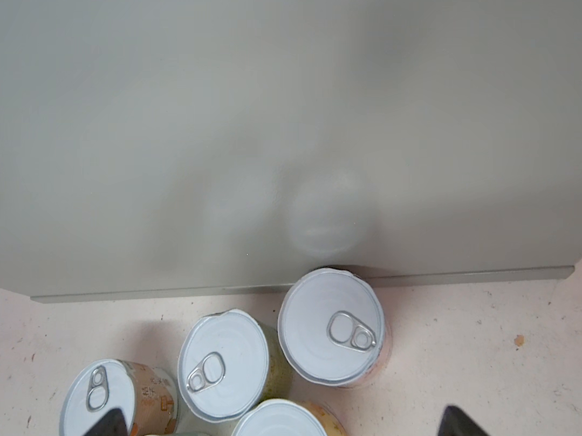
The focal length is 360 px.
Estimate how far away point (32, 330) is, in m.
0.433
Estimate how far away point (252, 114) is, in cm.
13.3
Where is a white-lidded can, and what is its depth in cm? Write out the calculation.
Position in the image: (335, 337)
Endpoints: (280, 344), (383, 314)
Span in pixels = √((383 − 280)² + (344 − 314)²) = 107 px
Physical span ≈ 7.4 cm
Distance = focal length × physical span ÷ span in pixels = 360 × 7.4 ÷ 107 = 24.9 cm
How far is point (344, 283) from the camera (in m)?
0.258
